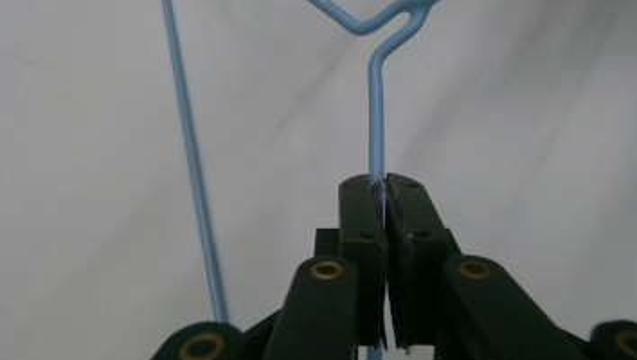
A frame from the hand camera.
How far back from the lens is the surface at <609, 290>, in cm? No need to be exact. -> approx. 14 centimetres
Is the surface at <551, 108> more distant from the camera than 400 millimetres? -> no
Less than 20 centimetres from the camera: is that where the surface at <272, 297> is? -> yes
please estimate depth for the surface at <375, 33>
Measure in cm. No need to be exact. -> approx. 19 centimetres
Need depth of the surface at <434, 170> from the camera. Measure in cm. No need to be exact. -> approx. 16 centimetres
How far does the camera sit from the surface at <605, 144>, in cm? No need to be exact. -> approx. 16 centimetres
